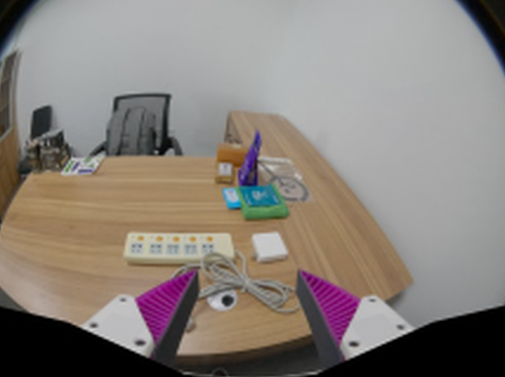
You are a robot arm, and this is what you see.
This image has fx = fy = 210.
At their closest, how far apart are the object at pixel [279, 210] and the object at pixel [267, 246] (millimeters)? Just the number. 79
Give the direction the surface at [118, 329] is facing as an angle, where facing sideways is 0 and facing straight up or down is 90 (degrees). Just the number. 53
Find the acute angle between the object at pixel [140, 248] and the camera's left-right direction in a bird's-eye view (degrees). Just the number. 13
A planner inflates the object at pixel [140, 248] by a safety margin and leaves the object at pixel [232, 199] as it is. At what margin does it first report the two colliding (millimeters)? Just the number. 139
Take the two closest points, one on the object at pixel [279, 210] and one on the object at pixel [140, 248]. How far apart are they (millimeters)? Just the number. 114
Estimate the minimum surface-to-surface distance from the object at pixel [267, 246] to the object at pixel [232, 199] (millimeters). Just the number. 125
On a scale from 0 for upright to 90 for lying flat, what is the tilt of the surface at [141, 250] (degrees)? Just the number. 87
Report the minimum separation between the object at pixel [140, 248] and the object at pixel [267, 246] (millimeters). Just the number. 58
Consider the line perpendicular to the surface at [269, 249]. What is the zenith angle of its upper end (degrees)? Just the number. 1
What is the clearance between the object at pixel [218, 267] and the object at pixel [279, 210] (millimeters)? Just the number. 162
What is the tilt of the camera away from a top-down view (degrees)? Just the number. 54
